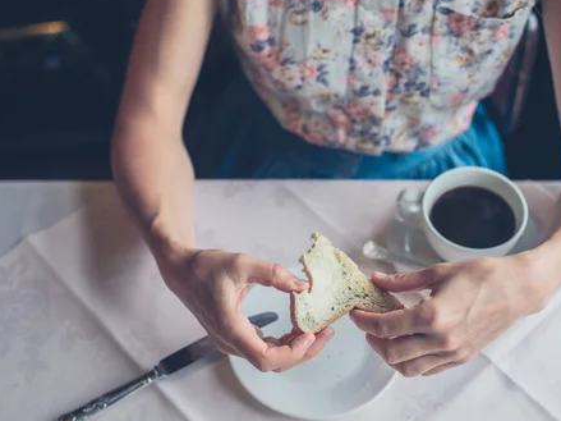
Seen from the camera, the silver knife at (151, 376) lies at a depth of 906mm.
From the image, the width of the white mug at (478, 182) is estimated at 94mm.
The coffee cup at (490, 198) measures 96mm across.
